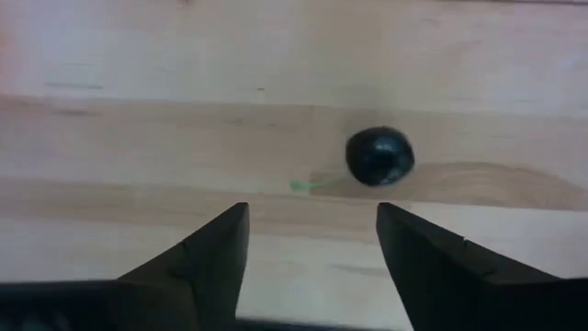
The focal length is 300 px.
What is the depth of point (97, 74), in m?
0.122
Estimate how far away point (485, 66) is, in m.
0.109
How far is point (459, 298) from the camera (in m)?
0.064
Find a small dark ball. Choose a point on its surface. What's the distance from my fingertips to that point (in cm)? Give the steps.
Where the fingertips would meet: at (321, 216), depth ≈ 10.9 cm
Small dark ball: at (378, 151), depth ≈ 11.6 cm
Ahead = object depth - fingertip depth = 11.6 - 10.9 = 0.7 cm
Right of the fingertips ≈ 2.3 cm
Down from the fingertips ≈ -2.4 cm
Straight-line distance = √(ahead² + right² + down²) = √(0.7² + 2.3² + (-2.4)²) = 3.4 cm
